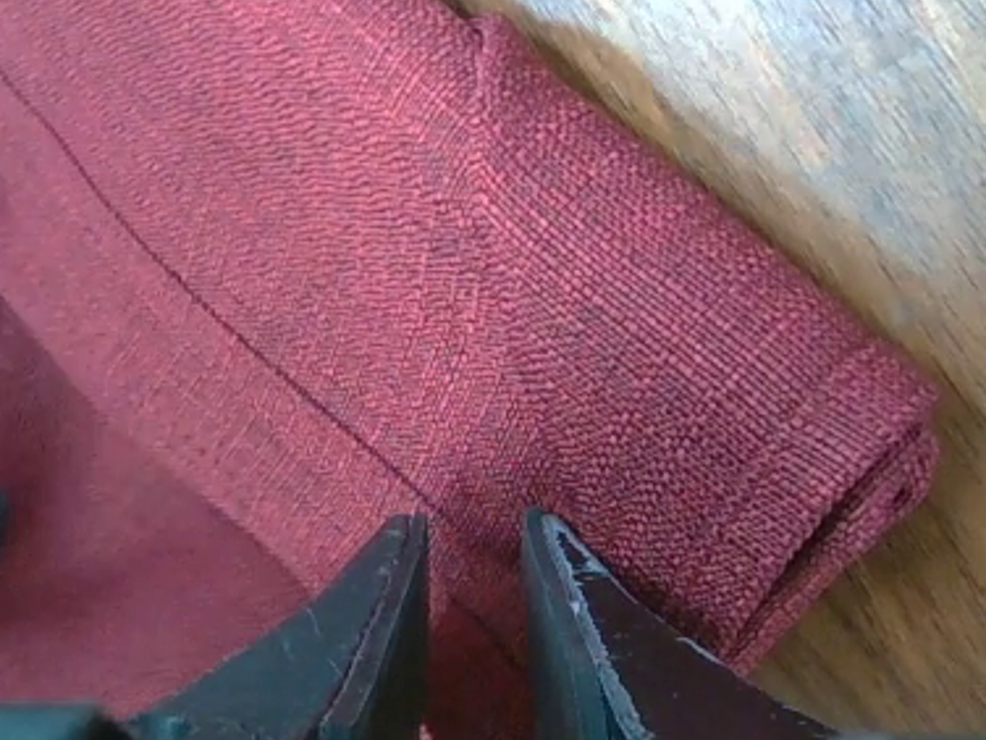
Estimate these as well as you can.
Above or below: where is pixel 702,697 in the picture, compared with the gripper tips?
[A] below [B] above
[A]
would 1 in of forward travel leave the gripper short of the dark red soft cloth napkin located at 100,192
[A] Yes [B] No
[A]
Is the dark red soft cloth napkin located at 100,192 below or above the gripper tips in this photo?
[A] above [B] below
[A]
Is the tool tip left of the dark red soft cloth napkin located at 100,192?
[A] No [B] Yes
[A]
